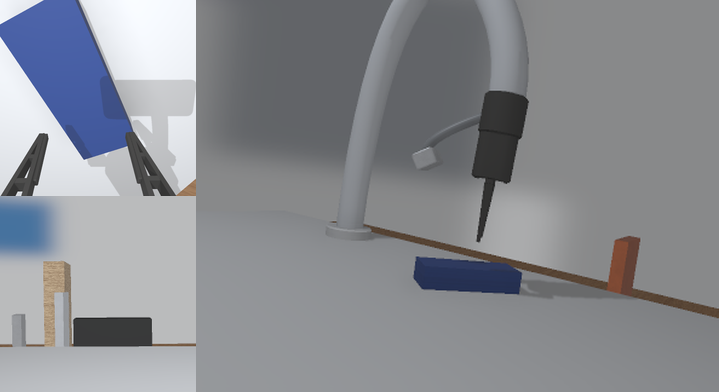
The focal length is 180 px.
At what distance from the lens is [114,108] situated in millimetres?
155

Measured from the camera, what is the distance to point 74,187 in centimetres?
26.0

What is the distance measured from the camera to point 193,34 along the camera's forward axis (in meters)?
0.16

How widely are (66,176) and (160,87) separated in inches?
6.78

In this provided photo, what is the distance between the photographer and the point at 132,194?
27.3 centimetres

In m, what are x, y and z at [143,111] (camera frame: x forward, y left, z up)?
(0.196, -0.049, -0.014)

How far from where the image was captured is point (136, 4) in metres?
0.14

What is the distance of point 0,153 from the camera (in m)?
0.22

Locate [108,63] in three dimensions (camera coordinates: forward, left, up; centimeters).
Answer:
(16.8, -1.0, 3.2)

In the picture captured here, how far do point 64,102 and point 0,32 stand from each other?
0.07 meters

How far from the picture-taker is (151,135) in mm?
214

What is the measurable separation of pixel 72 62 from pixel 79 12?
3.4cm

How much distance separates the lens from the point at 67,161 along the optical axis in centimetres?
23.2

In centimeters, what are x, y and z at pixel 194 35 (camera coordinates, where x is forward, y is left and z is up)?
(15.8, -8.2, 5.4)

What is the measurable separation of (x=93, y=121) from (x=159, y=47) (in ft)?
0.29

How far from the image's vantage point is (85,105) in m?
0.15
